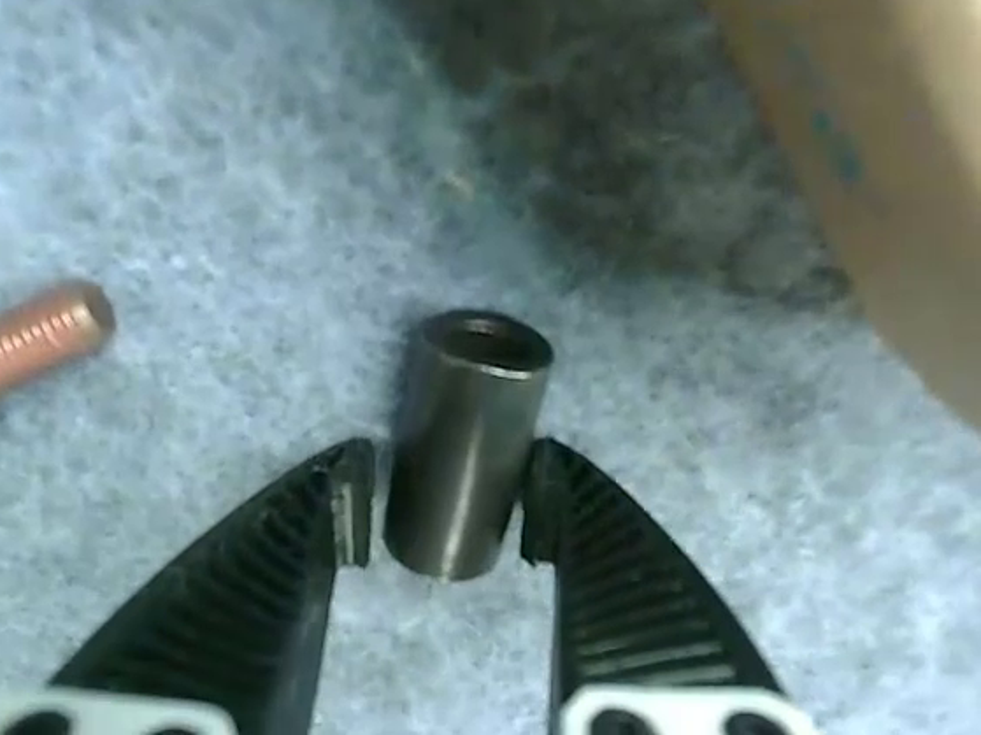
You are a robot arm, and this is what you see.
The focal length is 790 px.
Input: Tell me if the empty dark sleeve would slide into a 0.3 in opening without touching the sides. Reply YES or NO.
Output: NO
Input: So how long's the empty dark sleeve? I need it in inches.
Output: approximately 1.5 in
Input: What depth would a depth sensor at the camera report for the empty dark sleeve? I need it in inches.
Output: approximately 4.0 in
